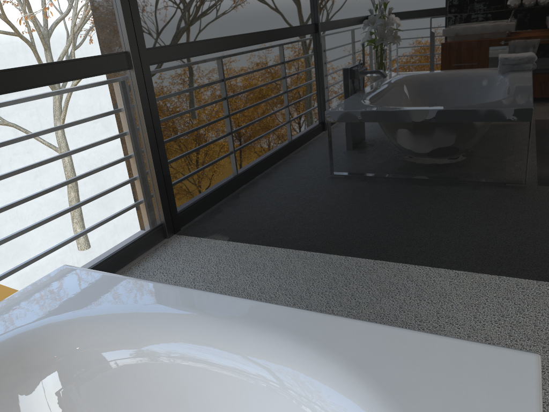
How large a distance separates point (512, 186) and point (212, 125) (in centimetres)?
144

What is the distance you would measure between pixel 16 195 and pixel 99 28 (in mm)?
3456

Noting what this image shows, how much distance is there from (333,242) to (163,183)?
41.7 inches

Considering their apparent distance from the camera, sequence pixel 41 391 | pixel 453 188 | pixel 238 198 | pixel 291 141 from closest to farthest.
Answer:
pixel 41 391 → pixel 453 188 → pixel 291 141 → pixel 238 198

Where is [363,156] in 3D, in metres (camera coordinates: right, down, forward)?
(0.41, -0.21, 2.18)

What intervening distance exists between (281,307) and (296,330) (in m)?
0.10

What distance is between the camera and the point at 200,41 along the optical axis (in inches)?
91.8

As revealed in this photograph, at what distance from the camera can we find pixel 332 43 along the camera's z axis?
6.72 ft

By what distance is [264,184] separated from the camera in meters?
2.47

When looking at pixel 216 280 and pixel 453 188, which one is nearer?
pixel 453 188

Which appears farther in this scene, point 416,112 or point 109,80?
point 109,80

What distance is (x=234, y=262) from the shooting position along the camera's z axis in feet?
8.15

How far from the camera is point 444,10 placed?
1.82 m

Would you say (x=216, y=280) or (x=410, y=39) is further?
(x=216, y=280)

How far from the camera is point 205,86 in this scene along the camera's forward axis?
242 centimetres

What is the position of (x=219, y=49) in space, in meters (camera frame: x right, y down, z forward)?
(-0.27, -0.74, 2.30)

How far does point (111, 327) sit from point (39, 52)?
10.7 ft

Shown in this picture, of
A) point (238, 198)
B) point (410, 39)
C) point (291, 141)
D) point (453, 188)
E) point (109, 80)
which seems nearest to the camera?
point (410, 39)

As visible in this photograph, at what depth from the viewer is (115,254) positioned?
98.3 inches

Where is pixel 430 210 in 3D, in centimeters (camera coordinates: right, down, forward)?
(70, 4, 213)

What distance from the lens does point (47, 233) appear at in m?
3.66

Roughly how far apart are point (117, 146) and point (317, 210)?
102 inches

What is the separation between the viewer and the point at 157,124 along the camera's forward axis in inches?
104
